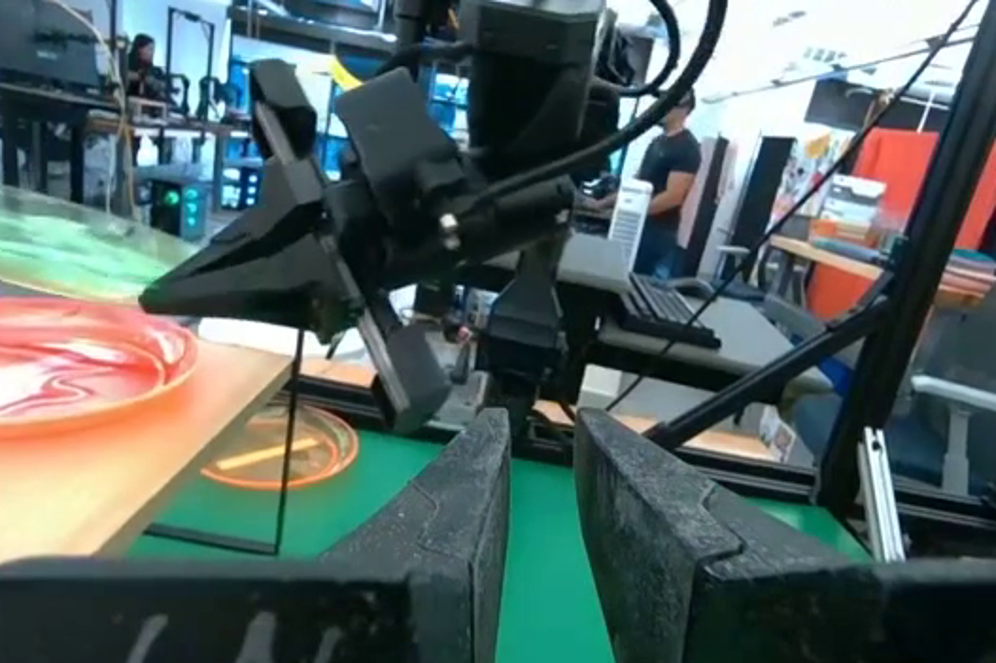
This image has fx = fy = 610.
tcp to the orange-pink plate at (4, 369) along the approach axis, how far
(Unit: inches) 7 inches
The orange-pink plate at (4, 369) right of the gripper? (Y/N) N
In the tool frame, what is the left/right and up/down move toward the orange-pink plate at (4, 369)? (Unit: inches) 9 inches left / 2 inches down
